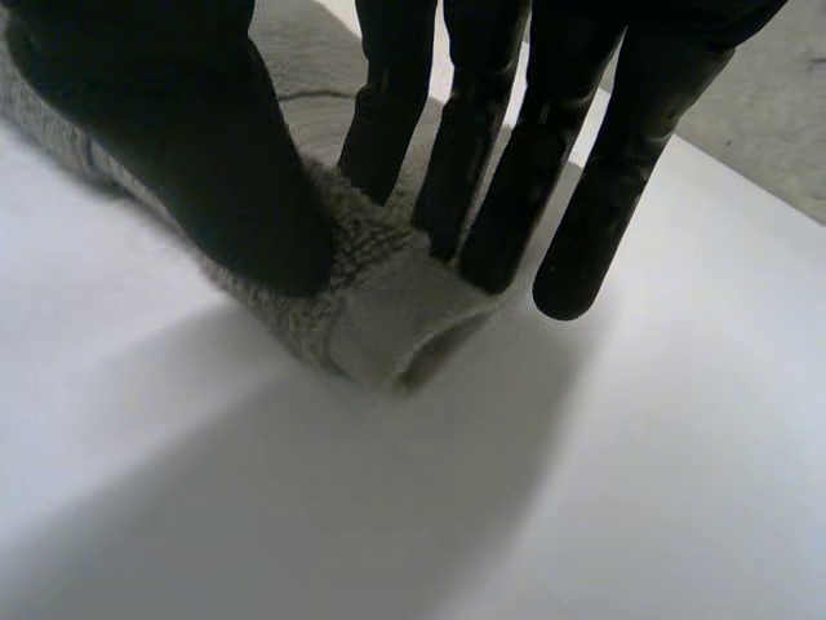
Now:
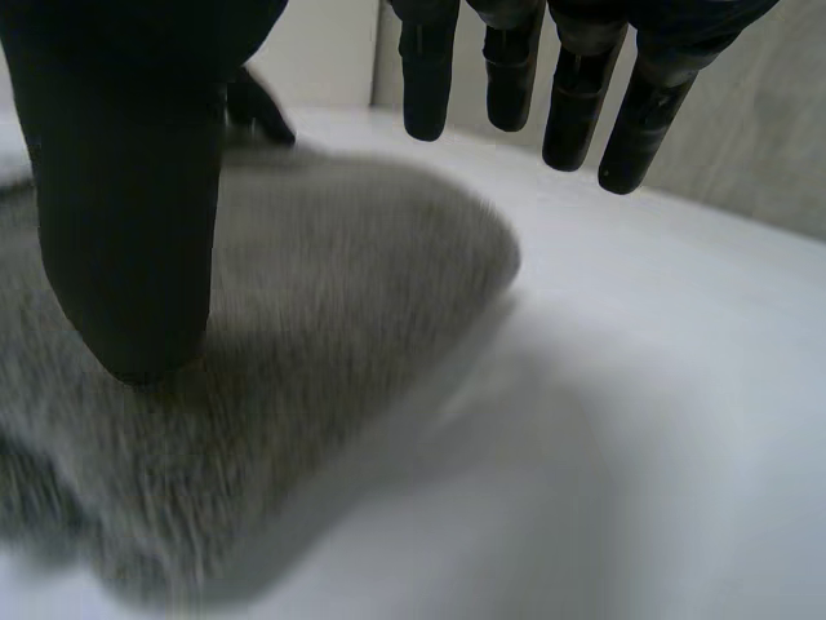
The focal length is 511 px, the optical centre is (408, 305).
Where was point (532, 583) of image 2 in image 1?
out of view
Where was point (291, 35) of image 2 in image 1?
out of view
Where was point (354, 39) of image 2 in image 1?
out of view
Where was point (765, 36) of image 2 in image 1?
out of view
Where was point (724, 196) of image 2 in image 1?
out of view
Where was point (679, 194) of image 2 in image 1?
out of view
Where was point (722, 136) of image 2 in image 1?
out of view
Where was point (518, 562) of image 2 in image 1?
out of view
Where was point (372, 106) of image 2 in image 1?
out of view
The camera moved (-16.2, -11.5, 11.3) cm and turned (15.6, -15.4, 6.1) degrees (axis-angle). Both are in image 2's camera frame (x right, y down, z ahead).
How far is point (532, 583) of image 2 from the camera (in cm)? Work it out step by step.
Same point in image 1: out of view, so can't triangulate
Depth by eye ≈ 13.0 cm
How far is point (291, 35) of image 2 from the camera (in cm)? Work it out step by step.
Same point in image 1: out of view, so can't triangulate
Depth by eye ≈ 73.8 cm
